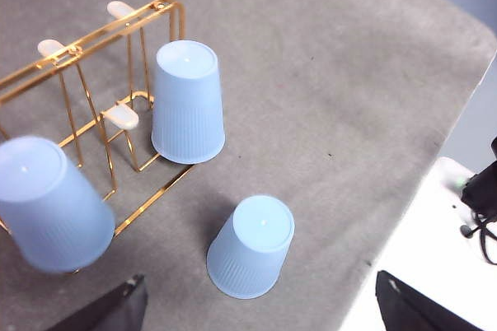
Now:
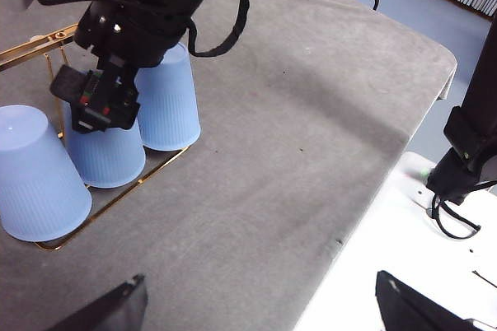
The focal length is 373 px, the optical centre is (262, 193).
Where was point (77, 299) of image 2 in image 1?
hidden
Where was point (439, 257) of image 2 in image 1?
[471, 281]
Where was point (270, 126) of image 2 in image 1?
[297, 125]
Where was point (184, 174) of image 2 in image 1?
[205, 183]
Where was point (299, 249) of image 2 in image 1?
[326, 273]
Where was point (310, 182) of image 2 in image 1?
[338, 193]
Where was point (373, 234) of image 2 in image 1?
[404, 255]
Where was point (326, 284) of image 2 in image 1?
[354, 312]
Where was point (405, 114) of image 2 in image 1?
[442, 111]
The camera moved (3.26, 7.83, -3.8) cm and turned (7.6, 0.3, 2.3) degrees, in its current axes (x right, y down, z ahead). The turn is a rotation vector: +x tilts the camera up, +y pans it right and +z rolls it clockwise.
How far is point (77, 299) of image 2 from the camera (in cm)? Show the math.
Same point in image 1: hidden, so can't triangulate
Estimated depth ≈ 37.8 cm
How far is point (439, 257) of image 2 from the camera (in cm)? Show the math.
Same point in image 1: (471, 281)
Lens distortion: small
Without the rotation = (471, 281) rotated by (-7.6, -0.3, -2.3) degrees = (481, 326)
Shift in y = 326 - 257 = 69 px
Pixels from centre = 326 - 193 = 133 px
Depth = (focal length · move down - pixels from centre · move ahead) / shift = (373 · 7.83 - 133 · (-3.8)) / 69 = (2920.59 - (-505.4)) / 69 = 3425.99 / 69 = 49.7 cm
